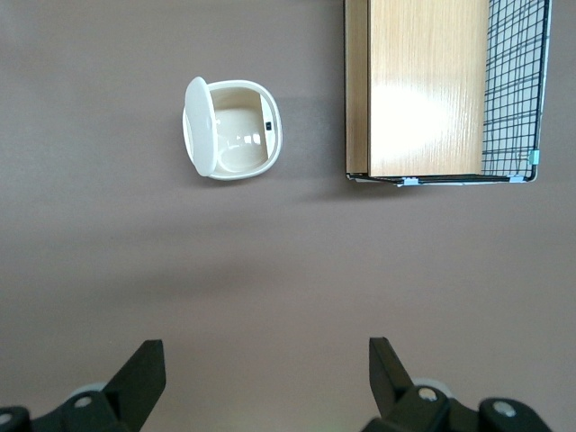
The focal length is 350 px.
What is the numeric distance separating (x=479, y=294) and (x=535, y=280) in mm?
115

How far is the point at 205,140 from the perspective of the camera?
451mm

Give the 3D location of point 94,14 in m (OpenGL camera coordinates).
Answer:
(-0.322, 0.330, -0.561)

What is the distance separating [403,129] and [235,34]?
0.332 m

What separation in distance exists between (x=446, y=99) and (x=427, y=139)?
0.057m

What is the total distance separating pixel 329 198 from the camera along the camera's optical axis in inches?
24.60

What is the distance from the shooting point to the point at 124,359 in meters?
0.641

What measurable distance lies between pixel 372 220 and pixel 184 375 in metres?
0.458

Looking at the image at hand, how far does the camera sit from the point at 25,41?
1.838ft

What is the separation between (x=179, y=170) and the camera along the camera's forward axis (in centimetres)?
60.2

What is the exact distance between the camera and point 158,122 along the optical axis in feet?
1.935

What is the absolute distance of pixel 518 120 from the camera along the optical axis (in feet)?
1.314

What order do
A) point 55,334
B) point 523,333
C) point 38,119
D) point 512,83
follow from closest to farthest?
1. point 512,83
2. point 38,119
3. point 55,334
4. point 523,333

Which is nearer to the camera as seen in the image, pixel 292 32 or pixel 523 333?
pixel 292 32

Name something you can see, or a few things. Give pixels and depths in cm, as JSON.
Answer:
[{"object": "paler lid", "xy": [199, 126], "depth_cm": 45.1}, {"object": "trash can", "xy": [232, 128], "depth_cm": 59.2}]

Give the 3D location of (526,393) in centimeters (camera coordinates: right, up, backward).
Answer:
(47.8, -36.2, -70.2)

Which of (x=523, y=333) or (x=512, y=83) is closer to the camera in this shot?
(x=512, y=83)

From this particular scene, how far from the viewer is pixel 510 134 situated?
1.355 ft
